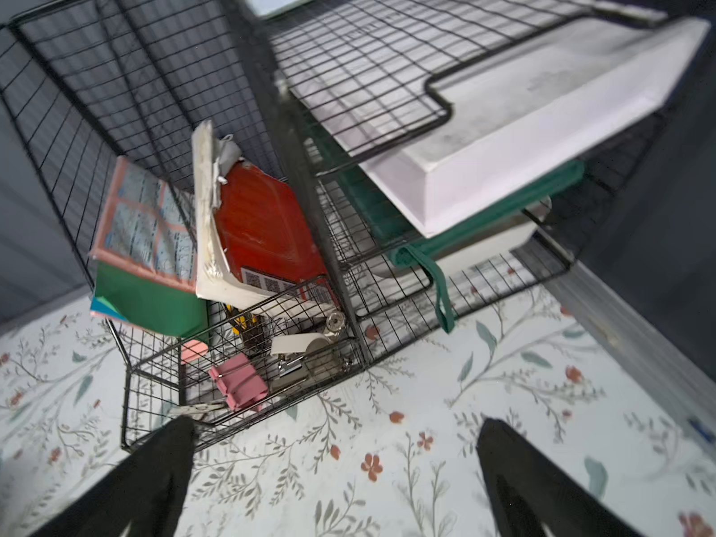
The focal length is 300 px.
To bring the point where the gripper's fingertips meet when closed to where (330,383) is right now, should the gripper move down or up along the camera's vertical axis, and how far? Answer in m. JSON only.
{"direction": "down", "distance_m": 0.048}

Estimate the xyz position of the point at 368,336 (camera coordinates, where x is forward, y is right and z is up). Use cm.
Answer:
(29.6, 0.9, -6.2)

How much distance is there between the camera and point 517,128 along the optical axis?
5.77 inches

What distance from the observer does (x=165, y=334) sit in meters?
0.27

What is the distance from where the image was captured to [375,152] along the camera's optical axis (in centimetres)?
14.0

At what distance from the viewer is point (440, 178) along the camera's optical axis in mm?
145

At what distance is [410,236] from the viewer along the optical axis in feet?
0.67

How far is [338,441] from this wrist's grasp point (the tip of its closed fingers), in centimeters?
17.8

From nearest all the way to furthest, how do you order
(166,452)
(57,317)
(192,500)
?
(166,452)
(192,500)
(57,317)

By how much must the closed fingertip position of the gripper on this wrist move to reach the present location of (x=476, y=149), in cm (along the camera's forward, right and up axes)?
(4.7, 6.0, 10.0)

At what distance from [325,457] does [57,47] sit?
1.433 feet

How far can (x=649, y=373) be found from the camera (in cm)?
25.1

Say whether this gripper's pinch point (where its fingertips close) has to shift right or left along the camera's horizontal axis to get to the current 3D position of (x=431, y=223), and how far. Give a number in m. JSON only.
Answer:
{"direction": "right", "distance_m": 0.044}

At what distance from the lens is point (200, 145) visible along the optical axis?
0.951 feet

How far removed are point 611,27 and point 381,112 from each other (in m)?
0.13

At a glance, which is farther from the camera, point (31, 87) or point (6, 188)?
point (6, 188)

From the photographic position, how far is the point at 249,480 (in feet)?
0.81

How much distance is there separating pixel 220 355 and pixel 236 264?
0.407ft

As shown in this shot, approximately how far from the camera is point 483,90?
0.507ft

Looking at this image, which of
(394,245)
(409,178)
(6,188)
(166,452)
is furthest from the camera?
(6,188)

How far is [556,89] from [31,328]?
23.12 inches

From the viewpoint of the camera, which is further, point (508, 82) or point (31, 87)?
point (31, 87)

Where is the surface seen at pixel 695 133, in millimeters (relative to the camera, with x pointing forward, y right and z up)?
(232, 244, 92)

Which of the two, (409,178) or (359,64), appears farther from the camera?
(359,64)

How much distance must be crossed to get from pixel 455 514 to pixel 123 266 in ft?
1.08

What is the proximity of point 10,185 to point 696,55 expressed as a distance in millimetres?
608

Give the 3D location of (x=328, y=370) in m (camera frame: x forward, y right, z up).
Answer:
(0.255, -0.026, -0.080)
